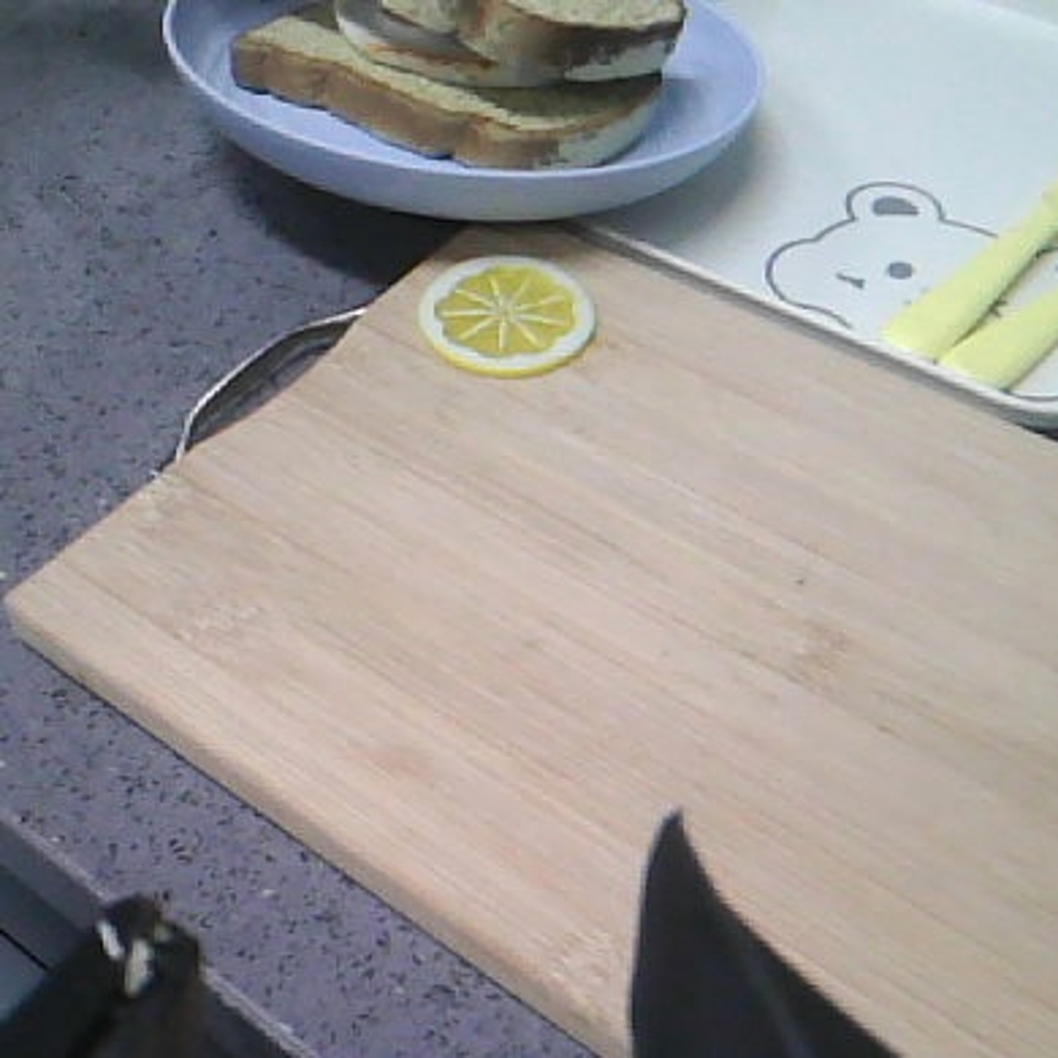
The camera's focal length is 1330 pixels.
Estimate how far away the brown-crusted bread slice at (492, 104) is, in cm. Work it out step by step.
Real span ~ 15.4 cm
Opposite edges: (235, 48), (635, 136)
Span in the image = sqrt((635 - 235)**2 + (136 - 48)**2) = 410 px
Distance = focal length * real span / span in the image = 1330 * 15.4 / 410 = 50.0 cm
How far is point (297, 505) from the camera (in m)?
0.390
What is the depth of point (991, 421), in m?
0.410
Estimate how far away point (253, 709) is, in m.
0.345
